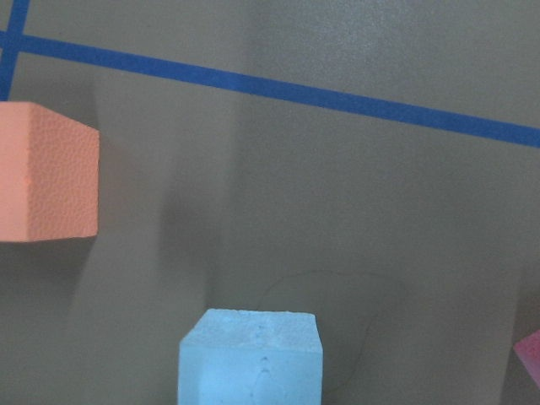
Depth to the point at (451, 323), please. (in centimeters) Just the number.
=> 21.1
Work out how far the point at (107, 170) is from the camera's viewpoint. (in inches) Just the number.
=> 8.8
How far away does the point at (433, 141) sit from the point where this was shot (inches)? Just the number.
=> 8.4
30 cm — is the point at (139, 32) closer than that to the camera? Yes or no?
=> yes
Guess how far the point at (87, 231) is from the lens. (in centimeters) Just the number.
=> 21.2
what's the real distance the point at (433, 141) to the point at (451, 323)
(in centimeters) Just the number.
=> 10.0
